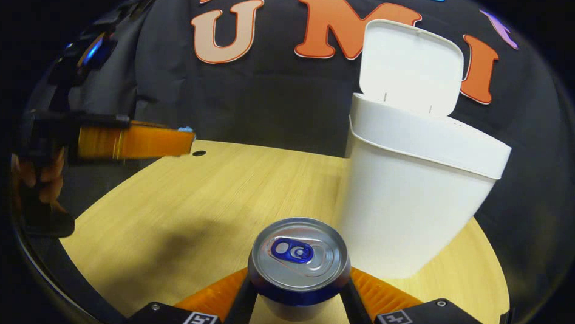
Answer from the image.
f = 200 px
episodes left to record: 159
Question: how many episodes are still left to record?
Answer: 159 episodes

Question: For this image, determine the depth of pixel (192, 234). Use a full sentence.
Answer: The depth of pixel (192, 234) is 13.6 inches.

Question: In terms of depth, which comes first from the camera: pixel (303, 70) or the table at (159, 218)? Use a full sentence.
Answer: Of pixel (303, 70) and the table at (159, 218), the shallower in depth is the table at (159, 218).

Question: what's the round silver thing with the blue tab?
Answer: a drink can

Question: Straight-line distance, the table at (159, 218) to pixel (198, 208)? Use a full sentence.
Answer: The estimated distance from pixel (198, 208) to the table at (159, 218) is 4.3 inches.

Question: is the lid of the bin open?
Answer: yes, it's open

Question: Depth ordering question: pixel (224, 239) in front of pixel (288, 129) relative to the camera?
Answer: Yes

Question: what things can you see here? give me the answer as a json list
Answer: ["white bin", "drink can", "wooden table", "gripper fingers", "letter cutouts", "black backdrop"]

